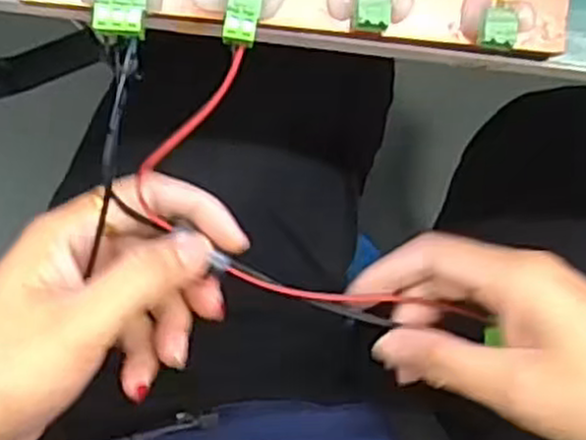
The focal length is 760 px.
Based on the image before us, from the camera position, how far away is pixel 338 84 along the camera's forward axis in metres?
0.474

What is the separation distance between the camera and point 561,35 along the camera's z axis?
10.79 inches

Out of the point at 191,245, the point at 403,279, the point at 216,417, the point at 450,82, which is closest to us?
the point at 191,245

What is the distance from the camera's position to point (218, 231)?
1.035ft

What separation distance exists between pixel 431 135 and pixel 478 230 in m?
0.417

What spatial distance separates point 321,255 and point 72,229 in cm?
17.4

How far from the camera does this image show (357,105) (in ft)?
1.605

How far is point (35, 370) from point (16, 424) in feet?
0.073

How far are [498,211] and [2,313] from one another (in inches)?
16.26

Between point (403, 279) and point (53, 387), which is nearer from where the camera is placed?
point (53, 387)

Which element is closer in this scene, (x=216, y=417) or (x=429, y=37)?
(x=429, y=37)

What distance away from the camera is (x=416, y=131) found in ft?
3.308

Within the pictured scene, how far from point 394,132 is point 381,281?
0.681 metres

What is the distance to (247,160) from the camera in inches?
16.64

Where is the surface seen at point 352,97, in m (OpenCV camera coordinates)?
(0.038, -0.078, 0.483)

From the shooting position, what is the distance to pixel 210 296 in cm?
32.8

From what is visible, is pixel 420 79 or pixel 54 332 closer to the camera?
pixel 54 332

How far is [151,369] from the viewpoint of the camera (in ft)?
1.052

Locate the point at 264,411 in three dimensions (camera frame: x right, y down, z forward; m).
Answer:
(-0.014, 0.097, 0.395)

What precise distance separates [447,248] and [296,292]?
7.0cm

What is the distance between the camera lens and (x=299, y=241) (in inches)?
16.95

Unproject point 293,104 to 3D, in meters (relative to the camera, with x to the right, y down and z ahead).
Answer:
(0.000, -0.070, 0.458)

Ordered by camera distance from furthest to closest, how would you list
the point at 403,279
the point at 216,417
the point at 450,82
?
the point at 450,82
the point at 216,417
the point at 403,279
